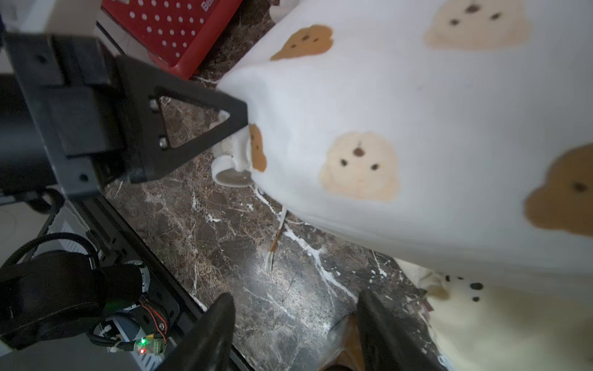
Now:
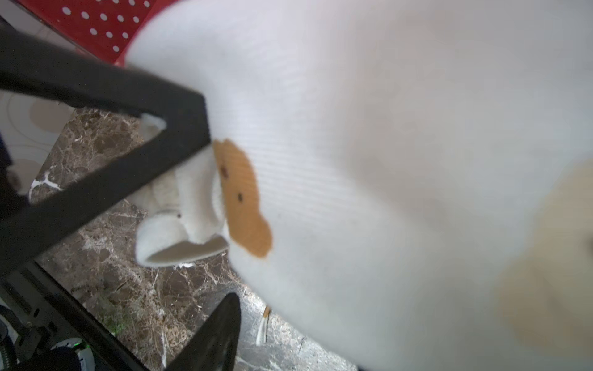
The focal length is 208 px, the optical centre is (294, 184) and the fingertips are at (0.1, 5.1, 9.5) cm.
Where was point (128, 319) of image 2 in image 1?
[173, 253]
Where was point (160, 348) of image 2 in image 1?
[192, 276]
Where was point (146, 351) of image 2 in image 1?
[183, 276]
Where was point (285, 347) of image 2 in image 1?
[279, 284]
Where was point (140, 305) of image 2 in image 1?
[182, 245]
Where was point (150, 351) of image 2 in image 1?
[186, 277]
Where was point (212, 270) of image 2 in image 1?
[232, 226]
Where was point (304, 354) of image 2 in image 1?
[292, 291]
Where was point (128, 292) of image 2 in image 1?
[174, 234]
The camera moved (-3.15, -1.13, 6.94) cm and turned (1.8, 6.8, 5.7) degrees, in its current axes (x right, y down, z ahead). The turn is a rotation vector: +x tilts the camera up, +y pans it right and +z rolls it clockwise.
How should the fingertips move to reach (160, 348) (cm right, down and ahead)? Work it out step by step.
In image 1: (192, 276)
Lens distortion: small
With the camera's turn undone = (192, 276) rotated by (-1.8, -6.8, -5.7) degrees = (169, 302)
Shift in y = 302 - 348 = -46 px
Pixels from centre = 302 - 184 = 118 px
Depth = (focal length · move down - pixels from centre · move ahead) / shift = (208 · (-1.13) - 118 · 6.94) / (-46) = (-235.04 - 818.92) / (-46) = -1053.96 / (-46) = 22.9 cm
Right of the camera ≈ -14.8 cm
Down from the camera ≈ 16.9 cm
From the fingertips = (right, down, depth) - fingertips = (-14.8, 16.9, 22.9) - (0.1, 5.1, 9.5) = (-14.9, 11.8, 13.4) cm
Between the fingers? no
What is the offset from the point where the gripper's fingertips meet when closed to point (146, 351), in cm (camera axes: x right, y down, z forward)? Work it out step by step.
In image 1: (183, 276)
Lens distortion: small
With the camera's turn undone = (183, 276) rotated by (-1.8, -6.8, -5.7) degrees = (158, 304)
Shift in y = 304 - 351 = -47 px
Pixels from centre = 304 - 184 = 120 px
Depth = (focal length · move down - pixels from centre · move ahead) / shift = (208 · (-1.13) - 120 · 6.94) / (-47) = (-235.04 - 832.8) / (-47) = -1067.84 / (-47) = 22.7 cm
Right of the camera ≈ -16.1 cm
Down from the camera ≈ 17.0 cm
From the fingertips = (right, down, depth) - fingertips = (-16.1, 17.0, 22.7) - (0.1, 5.1, 9.5) = (-16.2, 11.9, 13.2) cm
Between the fingers? no
